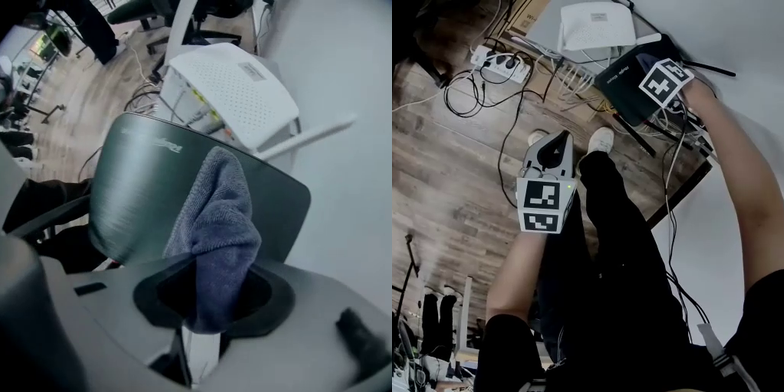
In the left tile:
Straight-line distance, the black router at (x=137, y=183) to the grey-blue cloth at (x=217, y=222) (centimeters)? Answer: 8.3 cm
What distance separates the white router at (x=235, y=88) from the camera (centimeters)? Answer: 10.4 cm
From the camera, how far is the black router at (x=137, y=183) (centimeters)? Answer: 11.0 cm
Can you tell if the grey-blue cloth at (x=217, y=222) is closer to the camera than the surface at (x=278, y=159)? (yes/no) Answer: yes
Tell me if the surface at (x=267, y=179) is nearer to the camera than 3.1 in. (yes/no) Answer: no
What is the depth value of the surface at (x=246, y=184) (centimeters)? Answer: 10.2 cm
